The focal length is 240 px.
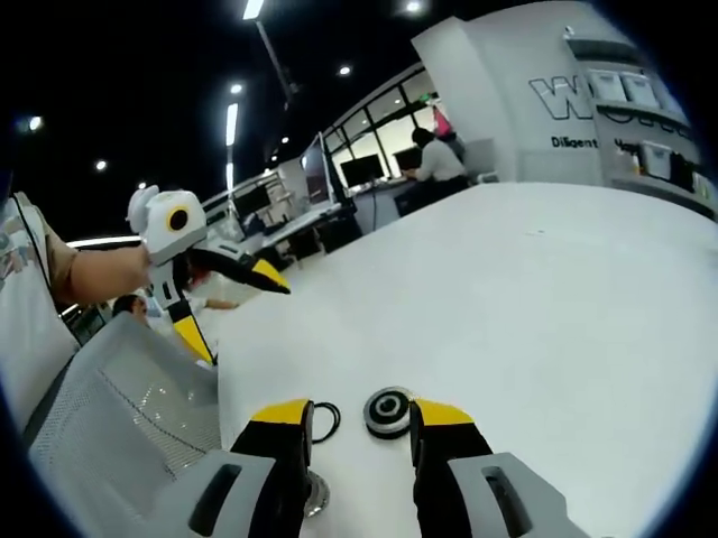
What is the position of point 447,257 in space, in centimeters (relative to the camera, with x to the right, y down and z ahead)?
(14.9, -4.7, 39.5)

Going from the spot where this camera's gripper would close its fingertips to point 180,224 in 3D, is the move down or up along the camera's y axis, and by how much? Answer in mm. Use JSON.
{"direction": "up", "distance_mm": 122}

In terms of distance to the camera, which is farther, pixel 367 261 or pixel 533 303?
pixel 367 261

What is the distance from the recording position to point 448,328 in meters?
0.241

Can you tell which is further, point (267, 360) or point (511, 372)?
point (267, 360)

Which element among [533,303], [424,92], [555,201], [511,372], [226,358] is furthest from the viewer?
[424,92]

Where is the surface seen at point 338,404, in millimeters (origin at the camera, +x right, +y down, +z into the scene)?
(-22, 112, 202)

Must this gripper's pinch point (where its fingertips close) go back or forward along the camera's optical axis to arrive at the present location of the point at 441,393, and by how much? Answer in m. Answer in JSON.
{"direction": "forward", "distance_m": 0.050}

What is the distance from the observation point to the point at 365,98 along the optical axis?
287.3 centimetres

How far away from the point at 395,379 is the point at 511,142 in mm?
2153

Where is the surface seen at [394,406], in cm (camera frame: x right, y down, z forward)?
(2.4, 9.2, 16.1)

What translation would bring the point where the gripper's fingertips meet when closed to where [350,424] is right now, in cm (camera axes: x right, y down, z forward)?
(-1.4, 5.8, 5.2)

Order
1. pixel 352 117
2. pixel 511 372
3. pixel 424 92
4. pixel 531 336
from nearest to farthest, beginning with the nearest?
pixel 511 372, pixel 531 336, pixel 424 92, pixel 352 117

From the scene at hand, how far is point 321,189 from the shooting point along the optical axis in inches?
27.95

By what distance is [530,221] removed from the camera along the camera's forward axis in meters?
0.406

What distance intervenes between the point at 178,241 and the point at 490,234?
1.637 ft

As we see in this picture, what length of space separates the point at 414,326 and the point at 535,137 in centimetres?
210.5

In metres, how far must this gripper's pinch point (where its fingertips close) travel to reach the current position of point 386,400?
0.053

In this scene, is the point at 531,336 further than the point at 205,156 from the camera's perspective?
No

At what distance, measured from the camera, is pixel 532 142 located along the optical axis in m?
1.313

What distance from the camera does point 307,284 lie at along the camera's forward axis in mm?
510

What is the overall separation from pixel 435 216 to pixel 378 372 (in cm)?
55.1

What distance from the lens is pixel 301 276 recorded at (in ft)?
1.889

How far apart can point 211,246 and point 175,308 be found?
0.273 feet

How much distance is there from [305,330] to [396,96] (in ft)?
11.676

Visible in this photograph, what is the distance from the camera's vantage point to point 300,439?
0.072m

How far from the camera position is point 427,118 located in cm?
245.9
